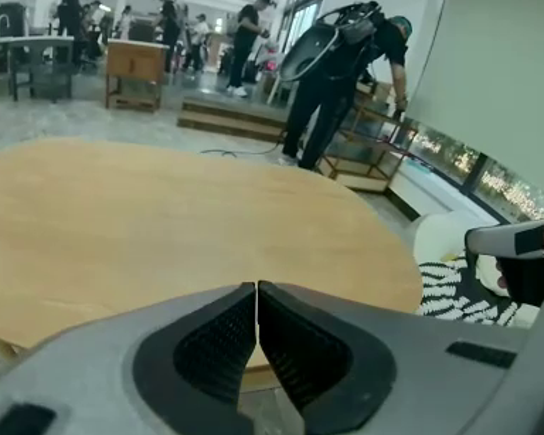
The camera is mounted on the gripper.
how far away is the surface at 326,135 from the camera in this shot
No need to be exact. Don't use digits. One thousand three hundred fifty-six millimetres
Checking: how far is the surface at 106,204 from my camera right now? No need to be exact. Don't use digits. Two hundred ninety-two millimetres
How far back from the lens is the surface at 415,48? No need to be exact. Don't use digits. One thousand four hundred thirty-three millimetres
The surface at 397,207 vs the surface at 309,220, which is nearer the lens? The surface at 309,220
